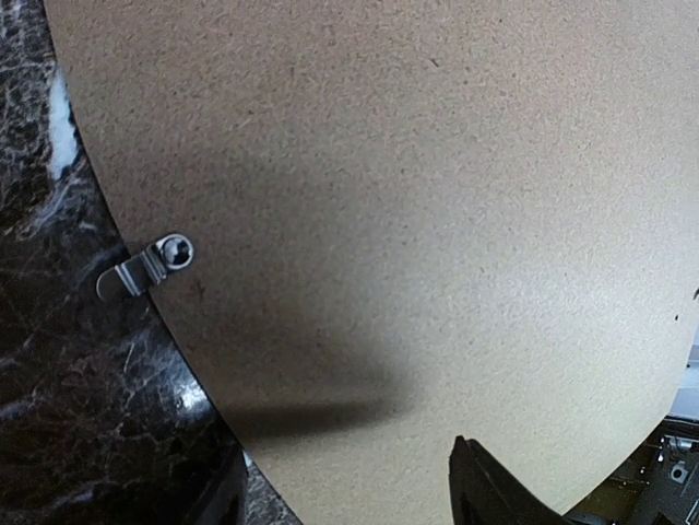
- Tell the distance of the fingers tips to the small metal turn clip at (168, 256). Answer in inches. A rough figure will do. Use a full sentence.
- The gap between the jaw tips and the small metal turn clip at (168, 256) is about 3 in.
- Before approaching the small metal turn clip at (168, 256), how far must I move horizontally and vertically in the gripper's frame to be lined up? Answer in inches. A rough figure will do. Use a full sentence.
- Aligning the claw with the small metal turn clip at (168, 256) in gripper coordinates takes 2 in to the left and 2 in up.
